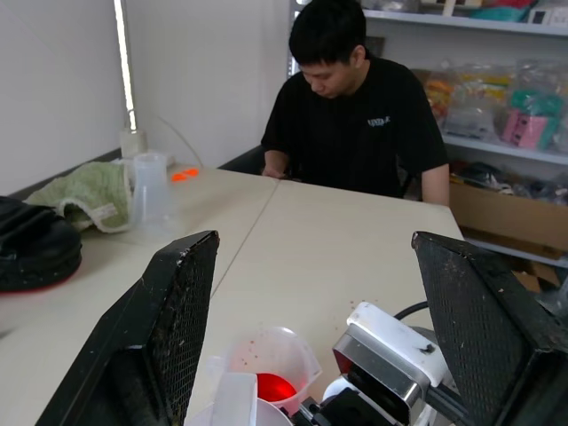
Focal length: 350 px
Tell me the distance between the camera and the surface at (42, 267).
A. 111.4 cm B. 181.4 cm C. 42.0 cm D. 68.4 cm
C
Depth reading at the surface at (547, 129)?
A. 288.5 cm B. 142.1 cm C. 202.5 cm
B
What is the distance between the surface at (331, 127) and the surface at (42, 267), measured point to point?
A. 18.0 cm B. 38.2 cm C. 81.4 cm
C
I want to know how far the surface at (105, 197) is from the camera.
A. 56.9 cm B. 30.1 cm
A
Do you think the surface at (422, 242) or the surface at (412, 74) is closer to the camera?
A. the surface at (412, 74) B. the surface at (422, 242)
B
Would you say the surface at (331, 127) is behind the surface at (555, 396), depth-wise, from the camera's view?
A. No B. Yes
B
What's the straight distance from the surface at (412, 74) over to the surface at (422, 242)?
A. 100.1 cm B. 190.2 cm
A
